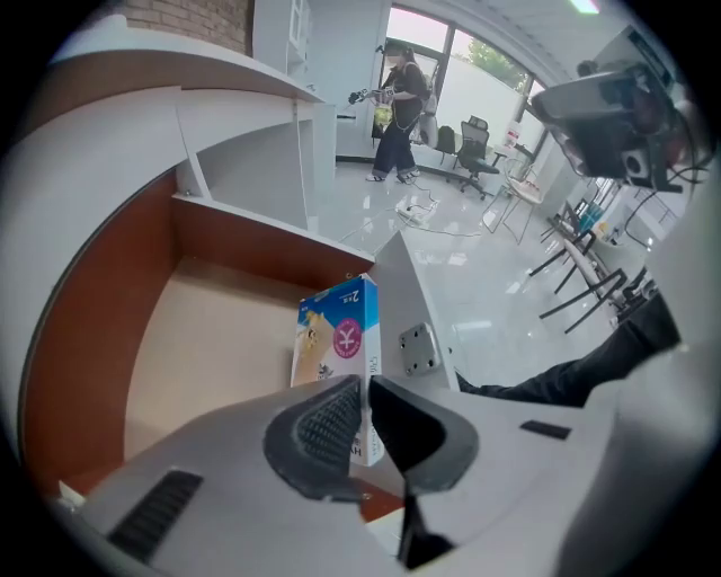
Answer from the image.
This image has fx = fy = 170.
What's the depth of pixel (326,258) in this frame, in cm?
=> approx. 20.4 centimetres
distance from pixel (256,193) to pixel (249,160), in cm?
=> approx. 13.7 centimetres
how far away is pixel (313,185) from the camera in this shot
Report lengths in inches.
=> approx. 34.3 inches
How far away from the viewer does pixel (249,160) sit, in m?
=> approx. 0.464 metres
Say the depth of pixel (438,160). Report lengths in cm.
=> approx. 226.5 centimetres
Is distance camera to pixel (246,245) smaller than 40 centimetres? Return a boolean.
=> true
